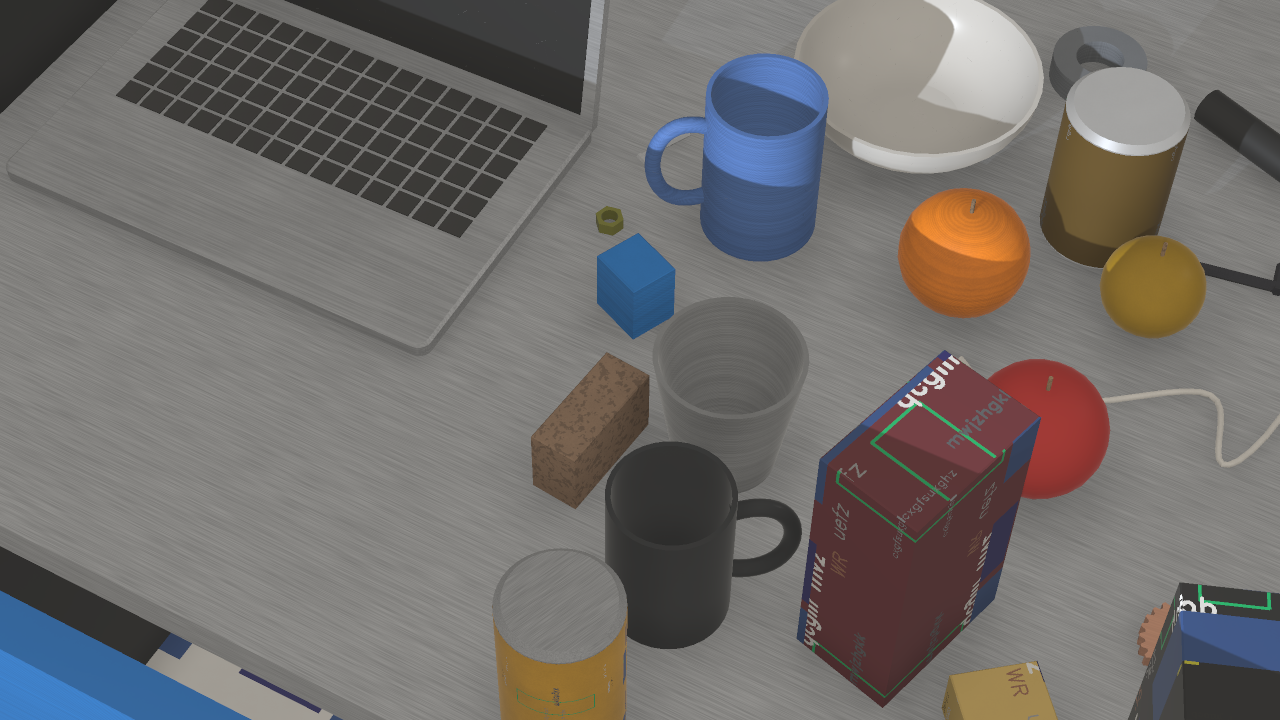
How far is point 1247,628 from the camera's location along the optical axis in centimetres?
96.3

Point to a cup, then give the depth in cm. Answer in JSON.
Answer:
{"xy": [731, 379], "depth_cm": 125.9}

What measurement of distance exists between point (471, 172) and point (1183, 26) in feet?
1.67

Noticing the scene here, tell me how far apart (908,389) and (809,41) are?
412 mm

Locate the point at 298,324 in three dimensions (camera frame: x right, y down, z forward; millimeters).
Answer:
(-208, -22, 1319)

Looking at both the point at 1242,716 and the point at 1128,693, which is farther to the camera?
the point at 1128,693

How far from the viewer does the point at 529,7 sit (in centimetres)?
137.3

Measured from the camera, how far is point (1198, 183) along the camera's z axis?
140.2 cm

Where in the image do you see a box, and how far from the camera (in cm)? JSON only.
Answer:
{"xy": [590, 430], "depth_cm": 121.1}

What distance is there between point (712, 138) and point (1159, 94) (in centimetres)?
26.9

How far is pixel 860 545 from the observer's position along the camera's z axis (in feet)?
3.52

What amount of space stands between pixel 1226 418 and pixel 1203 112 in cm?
23.9

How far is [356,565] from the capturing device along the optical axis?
3.972 ft

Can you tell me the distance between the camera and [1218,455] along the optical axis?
4.135 ft

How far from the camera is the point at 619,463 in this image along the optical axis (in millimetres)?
1137

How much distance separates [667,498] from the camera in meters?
1.18

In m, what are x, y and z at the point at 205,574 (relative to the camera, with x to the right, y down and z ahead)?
(-0.242, 0.120, 1.206)

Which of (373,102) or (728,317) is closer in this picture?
(728,317)

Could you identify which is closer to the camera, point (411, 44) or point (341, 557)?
point (341, 557)
